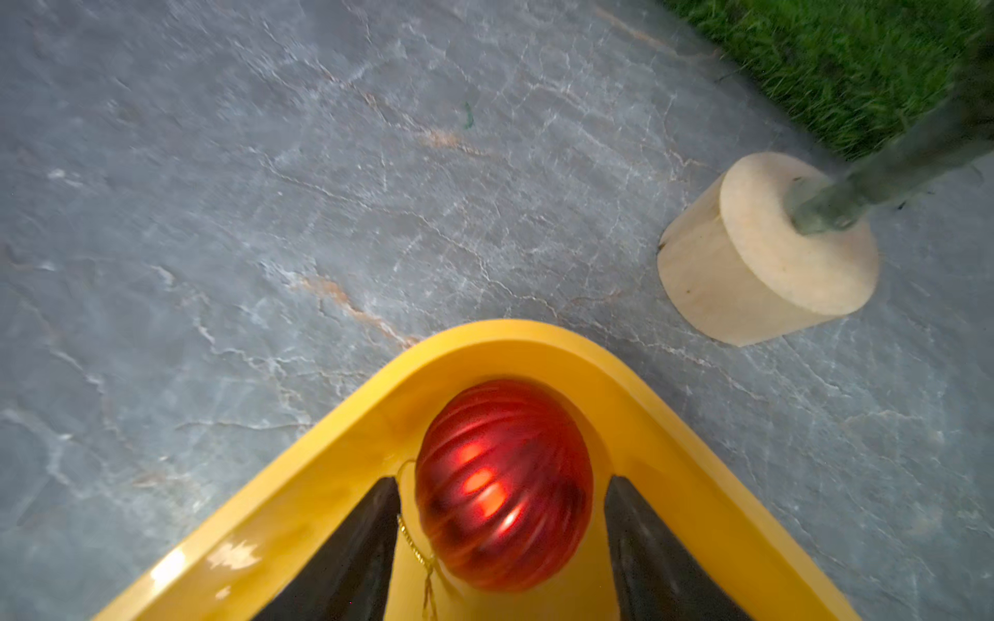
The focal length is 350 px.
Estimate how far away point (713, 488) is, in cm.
8.6
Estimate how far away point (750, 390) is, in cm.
17.4
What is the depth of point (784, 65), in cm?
23.4
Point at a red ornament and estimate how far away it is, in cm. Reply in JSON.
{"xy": [502, 471], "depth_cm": 9.1}
